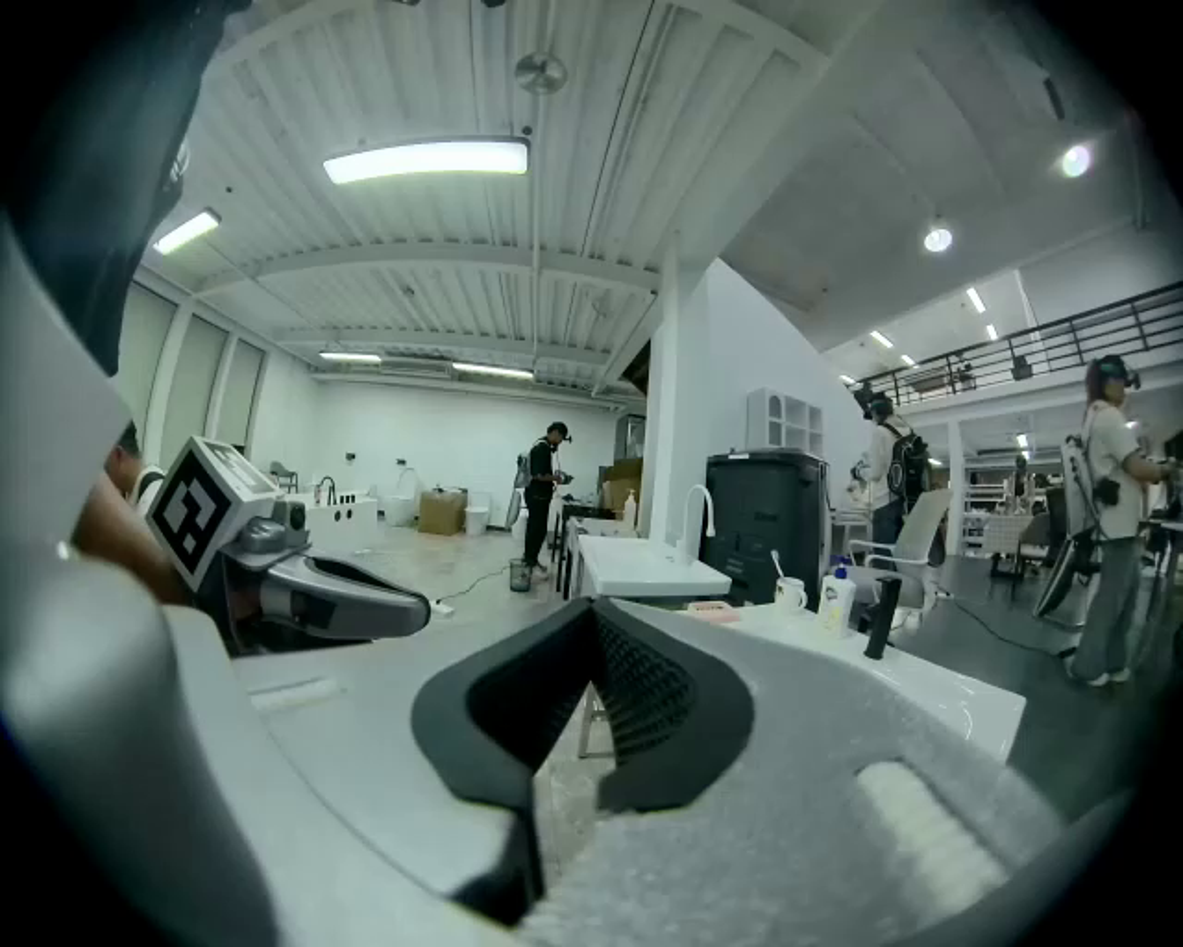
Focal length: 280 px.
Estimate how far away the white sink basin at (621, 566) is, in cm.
102.7
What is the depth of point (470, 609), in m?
1.988
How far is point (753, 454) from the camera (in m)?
1.272
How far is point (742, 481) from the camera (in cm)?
134.8
